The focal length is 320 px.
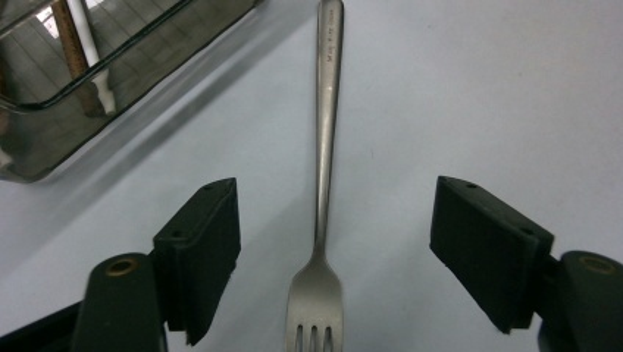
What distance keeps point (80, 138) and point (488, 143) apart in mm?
186

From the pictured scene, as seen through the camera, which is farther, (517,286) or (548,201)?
(548,201)

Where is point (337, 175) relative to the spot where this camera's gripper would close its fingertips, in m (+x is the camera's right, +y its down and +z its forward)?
(0.002, -0.008, 0.033)

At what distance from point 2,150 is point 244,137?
0.290 ft

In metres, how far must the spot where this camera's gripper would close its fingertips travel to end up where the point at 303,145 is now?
0.044

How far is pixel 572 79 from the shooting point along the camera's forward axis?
15.8cm

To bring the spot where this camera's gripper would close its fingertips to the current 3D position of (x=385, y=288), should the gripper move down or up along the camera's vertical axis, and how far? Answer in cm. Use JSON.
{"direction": "down", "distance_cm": 4.1}

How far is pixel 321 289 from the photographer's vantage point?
13.6cm

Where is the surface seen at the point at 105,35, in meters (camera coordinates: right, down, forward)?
(-0.101, -0.069, 0.155)

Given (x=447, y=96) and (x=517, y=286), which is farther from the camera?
(x=447, y=96)

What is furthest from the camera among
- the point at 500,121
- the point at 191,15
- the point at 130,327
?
the point at 500,121

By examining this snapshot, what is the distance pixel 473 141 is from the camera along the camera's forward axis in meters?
0.151

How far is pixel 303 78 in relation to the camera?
156 millimetres

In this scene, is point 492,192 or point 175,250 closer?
point 175,250

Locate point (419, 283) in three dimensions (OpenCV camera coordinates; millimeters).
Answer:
(47, 47, 138)

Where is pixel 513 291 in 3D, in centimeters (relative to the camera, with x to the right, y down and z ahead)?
(4.3, 2.4, 6.7)

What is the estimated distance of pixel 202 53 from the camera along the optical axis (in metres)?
0.157

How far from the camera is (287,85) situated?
15.5 cm

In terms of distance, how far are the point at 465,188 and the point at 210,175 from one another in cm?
10.6

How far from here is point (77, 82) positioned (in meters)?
0.118

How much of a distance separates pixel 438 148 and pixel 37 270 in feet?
0.608

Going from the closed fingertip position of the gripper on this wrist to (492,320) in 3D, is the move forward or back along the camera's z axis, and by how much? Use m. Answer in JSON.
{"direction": "back", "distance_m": 0.039}

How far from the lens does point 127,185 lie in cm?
14.3

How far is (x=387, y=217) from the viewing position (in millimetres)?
143

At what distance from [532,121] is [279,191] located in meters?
0.127

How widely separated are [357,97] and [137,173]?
10.9 cm

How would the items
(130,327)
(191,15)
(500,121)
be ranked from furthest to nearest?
1. (500,121)
2. (191,15)
3. (130,327)
